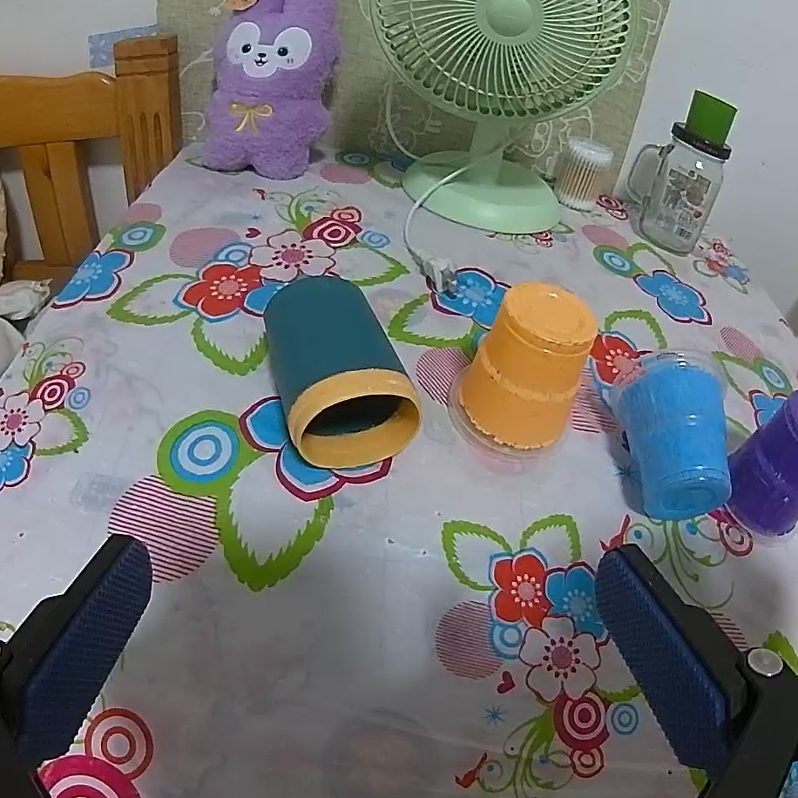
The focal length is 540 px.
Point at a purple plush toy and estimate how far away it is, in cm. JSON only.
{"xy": [273, 79], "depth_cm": 46.5}
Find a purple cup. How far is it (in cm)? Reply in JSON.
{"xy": [787, 463], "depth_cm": 23.5}
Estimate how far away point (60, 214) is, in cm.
62.6
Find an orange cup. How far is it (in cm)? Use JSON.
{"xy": [525, 367], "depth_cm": 26.1}
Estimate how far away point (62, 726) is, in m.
0.063
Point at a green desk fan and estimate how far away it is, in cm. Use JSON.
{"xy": [499, 49], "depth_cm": 34.5}
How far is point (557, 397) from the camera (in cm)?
27.0
